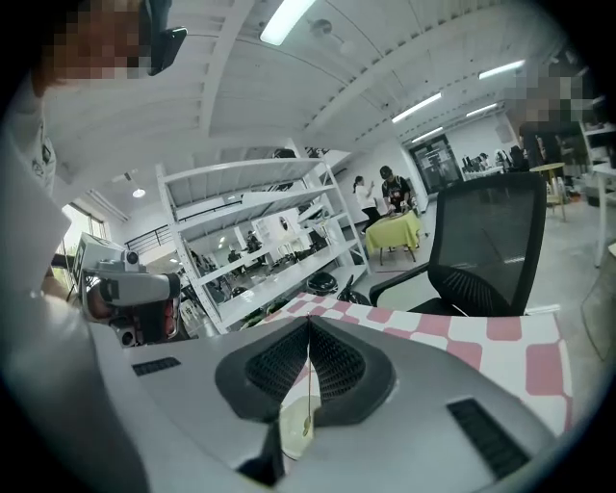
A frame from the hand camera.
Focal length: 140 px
### Okay, the spot at pixel (x=378, y=118) versus the spot at pixel (x=408, y=167): which one's closer to the camera?
The spot at pixel (x=378, y=118)

### Please determine whether the spot at pixel (x=249, y=137) is closer to the camera than the spot at pixel (x=294, y=135).
Yes

### How far does the spot at pixel (x=196, y=293) lie from the point of view of this shot?
85 centimeters

### Depth reading at the spot at pixel (x=191, y=136)?
133 centimeters

### How far does the spot at pixel (x=191, y=136) sit from the spot at pixel (x=378, y=118)?
402 centimeters

### From this vantage point, how far off is the spot at pixel (x=216, y=307)?
133 centimeters

### How far is the spot at pixel (x=216, y=307) to the spot at pixel (x=294, y=135)?
298 centimeters

